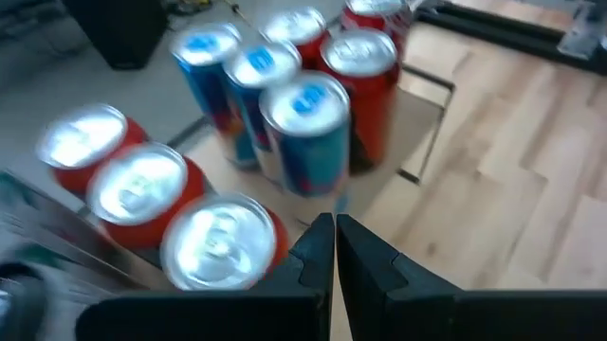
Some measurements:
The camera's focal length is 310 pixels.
Dragging a cursor across the photo from the left edge to the right edge, which would it pass first, the red cola can at (x=148, y=183) or the blue-tabbed can at (x=304, y=105)?
Answer: the red cola can
If the photo were mistakenly rotated 180 degrees and then flipped top-to-bottom, which side of centre would the red cola can at (x=148, y=183) be on, left or right?
Answer: right
